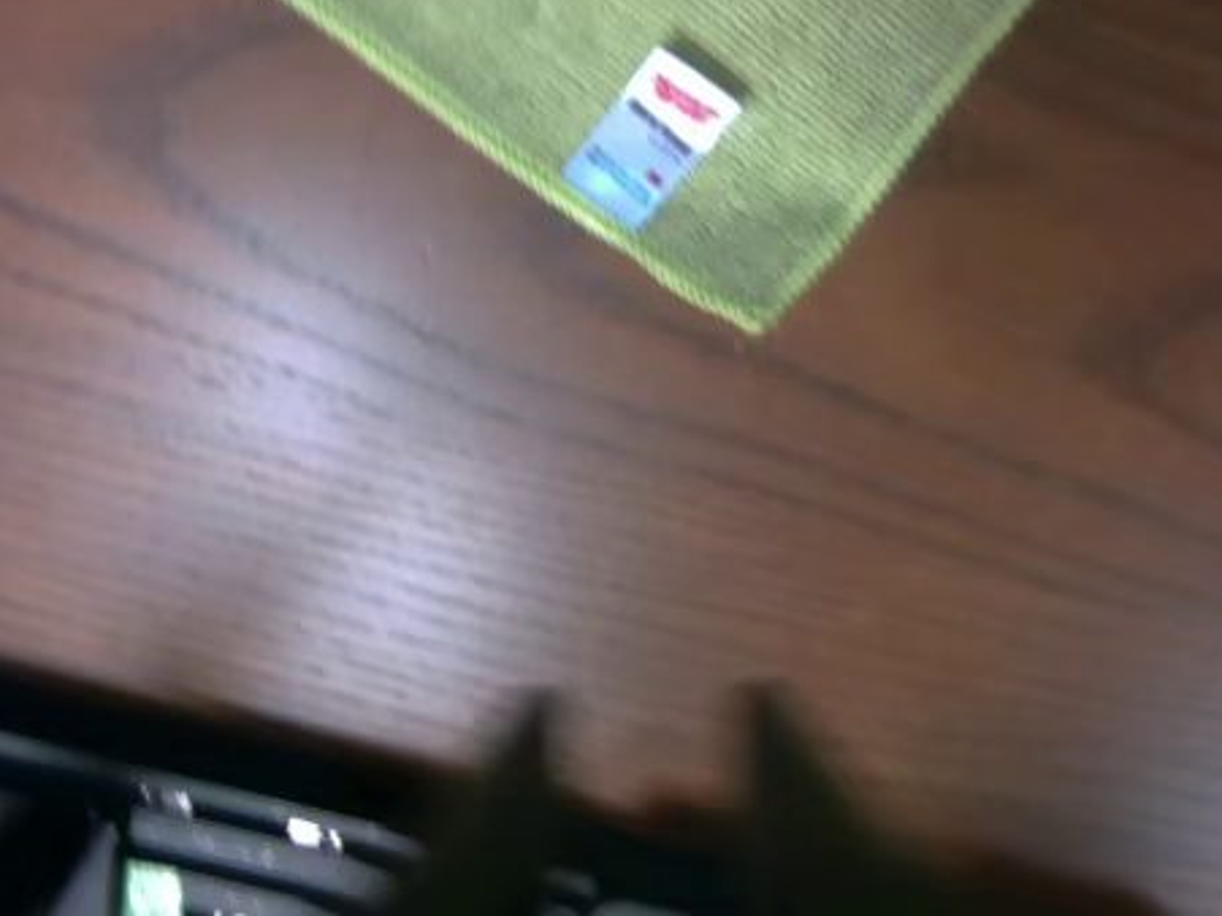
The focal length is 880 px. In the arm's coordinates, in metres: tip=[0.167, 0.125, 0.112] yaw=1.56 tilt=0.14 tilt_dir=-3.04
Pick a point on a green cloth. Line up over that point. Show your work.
Green cloth: pixel (513, 25)
Where the gripper would land: (651, 415)
Error right in the image ≈ -0.029 m
Error up in the image ≈ 0.089 m
Image right, in the arm's axes = (cos(yaw), sin(yaw)) = (cos(1.56), sin(1.56)) = (0.011, 1.000)
Image up, in the arm's axes = (-sin(yaw), cos(yaw)) = (-1.000, 0.011)
Move = error right * image right + error up * image up = -0.029 * (0.011, 1.000) + 0.089 * (-1.000, 0.011) = (-0.089, -0.028) m
New position = tip + move = (0.167, 0.125) + (-0.089, -0.028) = (0.078, 0.097) m
Distance to move = sqrt((-0.089)^2 + (-0.028)^2) = 0.093 m
Lined up to begin with (within 0.02 m)? 0.093 >= 0.02, so no
